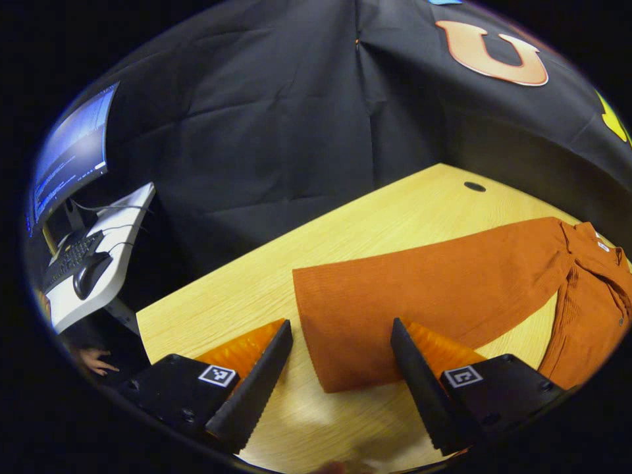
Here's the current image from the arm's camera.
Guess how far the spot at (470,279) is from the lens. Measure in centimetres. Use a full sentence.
The distance between the lens and the spot at (470,279) is 15.9 centimetres.
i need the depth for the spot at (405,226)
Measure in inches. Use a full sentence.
Seen from the camera, the spot at (405,226) lies at a depth of 9.6 inches.
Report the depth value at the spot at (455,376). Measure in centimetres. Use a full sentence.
Seen from the camera, the spot at (455,376) lies at a depth of 5.4 centimetres.
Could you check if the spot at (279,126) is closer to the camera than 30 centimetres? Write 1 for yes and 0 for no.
0
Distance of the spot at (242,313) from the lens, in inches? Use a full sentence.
From the lens, the spot at (242,313) is about 6.3 inches away.
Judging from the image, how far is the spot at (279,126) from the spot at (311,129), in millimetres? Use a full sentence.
The spot at (311,129) lies at a distance from the spot at (279,126) of about 95 millimetres.
